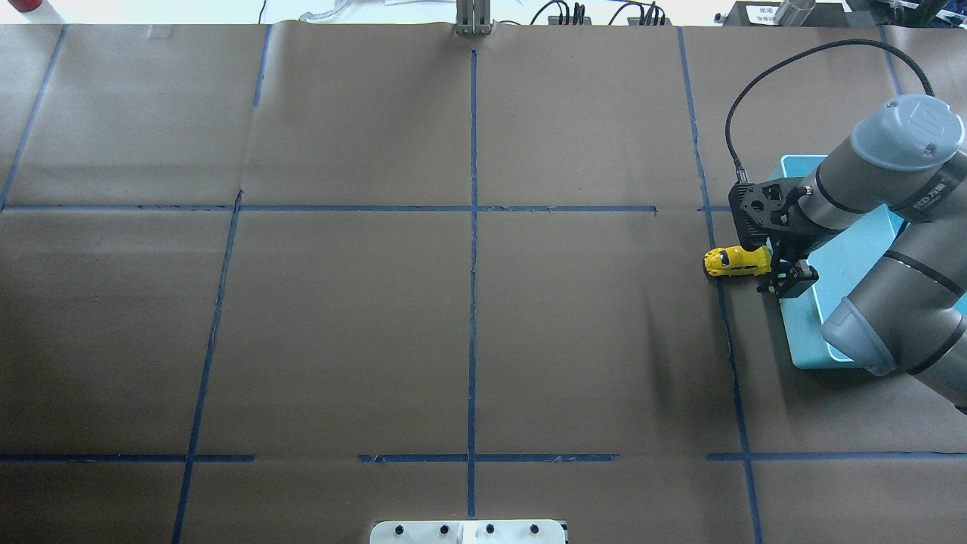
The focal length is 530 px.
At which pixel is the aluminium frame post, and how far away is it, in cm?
(473, 17), 99.3 cm
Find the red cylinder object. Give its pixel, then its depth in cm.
(20, 5), 116.1 cm
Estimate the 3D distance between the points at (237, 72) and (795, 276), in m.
0.990
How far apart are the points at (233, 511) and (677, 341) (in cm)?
68.9
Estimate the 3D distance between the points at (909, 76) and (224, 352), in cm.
132.0
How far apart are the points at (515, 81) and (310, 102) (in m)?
0.381
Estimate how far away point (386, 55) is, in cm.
101.6
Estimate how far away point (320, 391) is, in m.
0.790
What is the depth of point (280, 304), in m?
0.835
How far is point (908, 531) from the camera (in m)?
0.732
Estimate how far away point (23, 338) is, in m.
0.805
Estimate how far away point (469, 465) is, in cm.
75.5
